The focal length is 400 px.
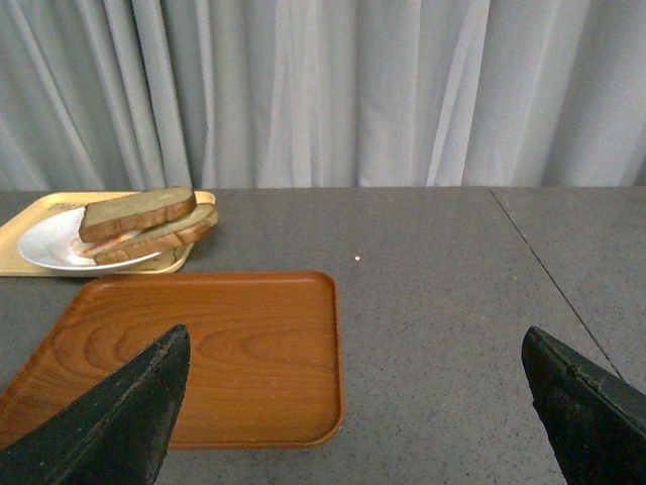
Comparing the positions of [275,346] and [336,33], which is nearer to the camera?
[275,346]

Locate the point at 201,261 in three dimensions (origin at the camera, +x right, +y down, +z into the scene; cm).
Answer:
(-16.4, 1.9, 53.9)

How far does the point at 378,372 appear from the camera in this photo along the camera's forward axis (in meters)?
0.382

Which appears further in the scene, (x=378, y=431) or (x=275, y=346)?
(x=275, y=346)

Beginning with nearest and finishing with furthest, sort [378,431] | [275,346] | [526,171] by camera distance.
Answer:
[378,431]
[275,346]
[526,171]

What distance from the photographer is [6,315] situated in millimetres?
454

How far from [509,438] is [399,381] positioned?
0.099m

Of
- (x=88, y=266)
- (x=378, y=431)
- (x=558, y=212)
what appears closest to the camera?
(x=378, y=431)

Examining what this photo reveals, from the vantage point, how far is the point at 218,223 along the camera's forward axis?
0.622m

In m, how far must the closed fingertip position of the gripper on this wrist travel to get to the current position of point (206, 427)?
0.289

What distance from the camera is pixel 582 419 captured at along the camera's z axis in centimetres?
7.8

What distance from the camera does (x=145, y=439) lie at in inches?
3.12

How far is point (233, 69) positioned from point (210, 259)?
299 millimetres

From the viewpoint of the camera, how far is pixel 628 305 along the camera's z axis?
1.504 feet

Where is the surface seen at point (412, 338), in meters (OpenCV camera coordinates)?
(0.092, 0.095, 0.417)

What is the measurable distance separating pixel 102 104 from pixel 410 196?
1.755 feet

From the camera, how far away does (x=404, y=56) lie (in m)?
0.575

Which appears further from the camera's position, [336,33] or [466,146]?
[466,146]

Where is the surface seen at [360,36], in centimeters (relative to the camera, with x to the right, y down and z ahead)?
(5.5, -31.0, 58.8)

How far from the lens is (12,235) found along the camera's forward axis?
1.951 feet

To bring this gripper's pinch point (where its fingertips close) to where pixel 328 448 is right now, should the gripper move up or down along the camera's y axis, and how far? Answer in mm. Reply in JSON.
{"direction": "down", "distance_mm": 138}

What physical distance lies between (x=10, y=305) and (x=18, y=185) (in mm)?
383

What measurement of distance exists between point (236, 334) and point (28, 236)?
350 mm

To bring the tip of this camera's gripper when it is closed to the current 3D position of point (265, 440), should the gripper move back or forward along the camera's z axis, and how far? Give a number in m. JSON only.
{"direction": "forward", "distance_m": 0.226}

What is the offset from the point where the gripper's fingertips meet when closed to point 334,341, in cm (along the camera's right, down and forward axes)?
(0.4, 7.4, 31.4)

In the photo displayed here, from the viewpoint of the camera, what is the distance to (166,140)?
2.224ft

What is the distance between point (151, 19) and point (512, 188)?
2.095 feet
